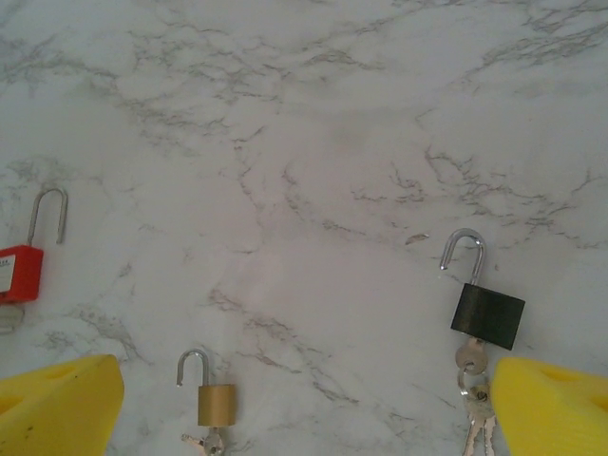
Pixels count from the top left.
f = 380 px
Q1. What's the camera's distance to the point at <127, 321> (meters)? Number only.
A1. 0.286

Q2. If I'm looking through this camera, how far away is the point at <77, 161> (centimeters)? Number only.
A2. 35.1

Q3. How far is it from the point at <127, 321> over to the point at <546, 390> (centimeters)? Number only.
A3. 28.3

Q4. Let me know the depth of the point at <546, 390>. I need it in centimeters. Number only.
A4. 7.3

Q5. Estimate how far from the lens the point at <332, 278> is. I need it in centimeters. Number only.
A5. 24.7

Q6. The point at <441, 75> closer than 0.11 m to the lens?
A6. nope

